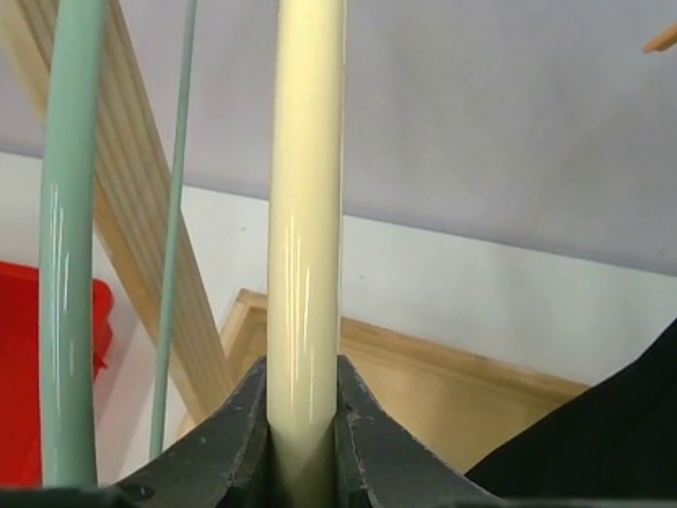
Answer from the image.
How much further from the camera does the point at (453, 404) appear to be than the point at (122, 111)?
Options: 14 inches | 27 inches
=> 14 inches
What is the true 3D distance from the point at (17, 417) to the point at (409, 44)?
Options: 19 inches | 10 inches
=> 19 inches
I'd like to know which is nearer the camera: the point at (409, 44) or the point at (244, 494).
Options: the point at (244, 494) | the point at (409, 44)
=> the point at (244, 494)
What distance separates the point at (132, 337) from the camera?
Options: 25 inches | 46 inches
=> 25 inches
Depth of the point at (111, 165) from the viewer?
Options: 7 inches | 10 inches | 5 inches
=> 10 inches
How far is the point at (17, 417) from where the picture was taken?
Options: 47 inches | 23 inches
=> 23 inches
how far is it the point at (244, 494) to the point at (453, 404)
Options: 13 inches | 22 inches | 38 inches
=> 22 inches
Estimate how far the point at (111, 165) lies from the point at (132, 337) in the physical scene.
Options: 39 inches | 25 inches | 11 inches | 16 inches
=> 16 inches
